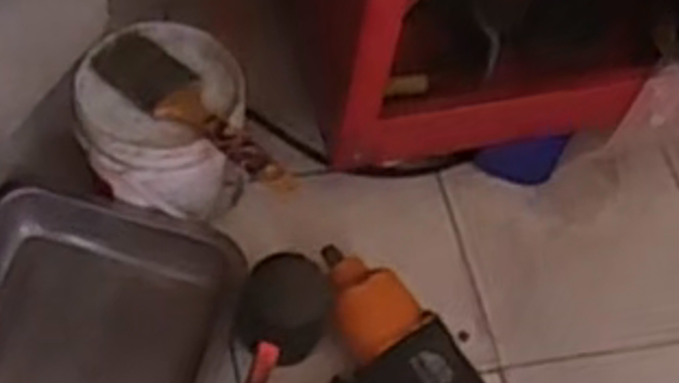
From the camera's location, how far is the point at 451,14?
3.637 feet

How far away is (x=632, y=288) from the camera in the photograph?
42.57 inches

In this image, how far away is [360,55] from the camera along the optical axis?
91.5 centimetres

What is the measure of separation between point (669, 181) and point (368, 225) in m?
0.269

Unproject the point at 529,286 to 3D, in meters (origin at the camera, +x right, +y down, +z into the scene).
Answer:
(0.153, 0.077, 1.069)

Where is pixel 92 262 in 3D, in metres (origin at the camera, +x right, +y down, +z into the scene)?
(-0.205, 0.059, 1.055)

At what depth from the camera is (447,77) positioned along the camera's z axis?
3.535ft

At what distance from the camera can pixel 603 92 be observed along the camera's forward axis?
3.423ft

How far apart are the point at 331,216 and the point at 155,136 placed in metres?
0.197

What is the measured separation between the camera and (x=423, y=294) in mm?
1046

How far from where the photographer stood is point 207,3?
119.3 cm

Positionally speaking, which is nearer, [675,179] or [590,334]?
[590,334]

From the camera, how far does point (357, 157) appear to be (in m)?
1.037

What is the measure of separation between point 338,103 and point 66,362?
293 mm

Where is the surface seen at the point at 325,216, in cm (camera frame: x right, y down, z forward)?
(-1.2, 2.1, 108.0)

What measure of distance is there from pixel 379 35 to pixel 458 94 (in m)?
0.188

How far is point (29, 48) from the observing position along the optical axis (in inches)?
31.38

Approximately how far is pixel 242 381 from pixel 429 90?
0.956ft

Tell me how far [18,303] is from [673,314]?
0.529m

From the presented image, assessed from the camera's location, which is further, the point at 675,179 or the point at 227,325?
the point at 675,179
